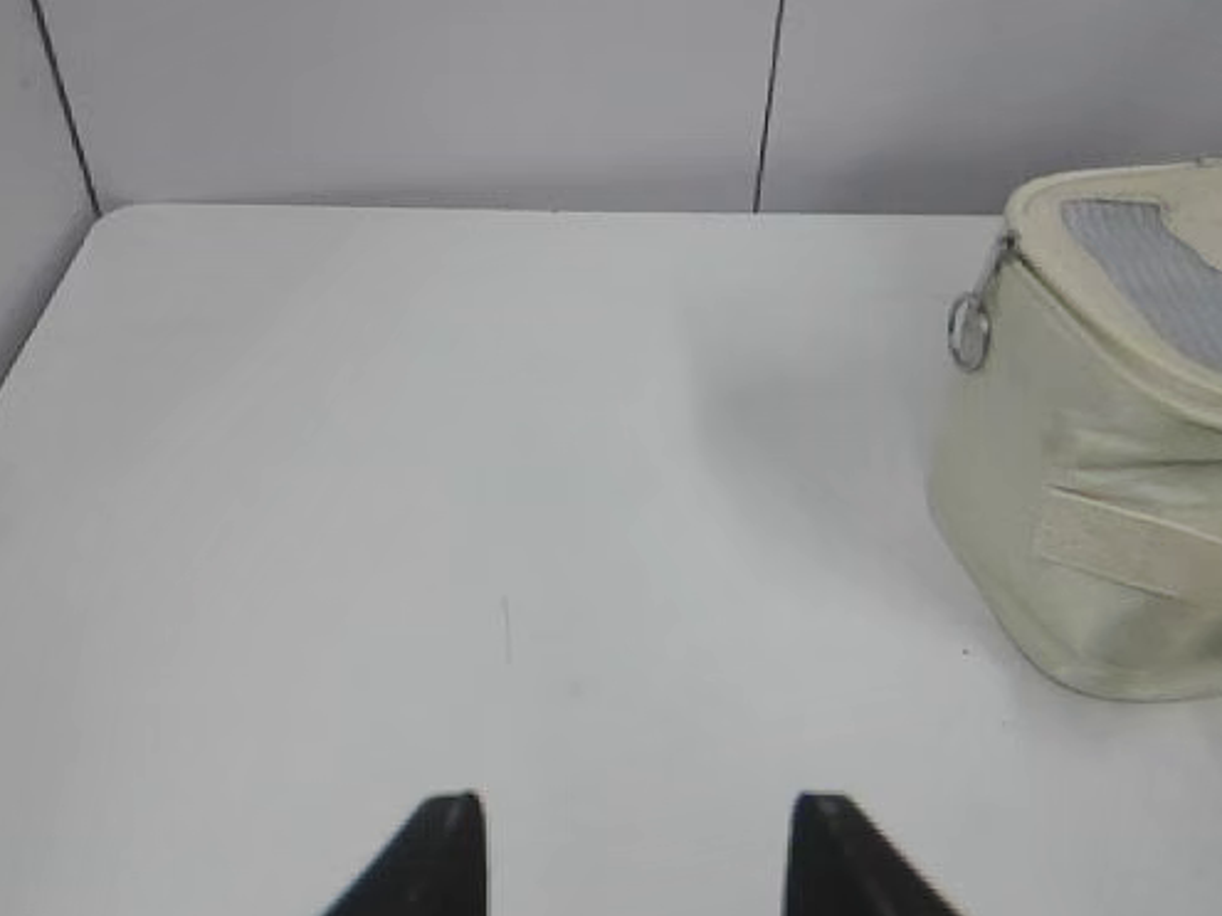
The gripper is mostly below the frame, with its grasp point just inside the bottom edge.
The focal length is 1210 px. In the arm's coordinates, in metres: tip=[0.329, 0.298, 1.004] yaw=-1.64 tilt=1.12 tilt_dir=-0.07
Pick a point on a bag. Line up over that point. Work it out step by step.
Bag: pixel (1151, 524)
Spot straight below the gripper: below the image
Gap right in the image ≈ 0.179 m
Gap up in the image ≈ 0.230 m
Image right, in the arm's axes = (cos(yaw), sin(yaw)) = (cos(-1.64), sin(-1.64)) = (-0.069, -0.998)
Image up, in the arm's axes = (-sin(yaw), cos(yaw)) = (0.998, -0.069)
Move = gap right · image right + gap up · image up = 0.179 · (-0.069, -0.998) + 0.230 · (0.998, -0.069) = (0.217, -0.195) m
New position = tip + move = (0.329, 0.298) + (0.217, -0.195) = (0.546, 0.103) m
Length of the move = √(0.217² + (-0.195)²) = 0.292 m
Lined up already (within 0.02 m)? 0.292 ≥ 0.02, so no
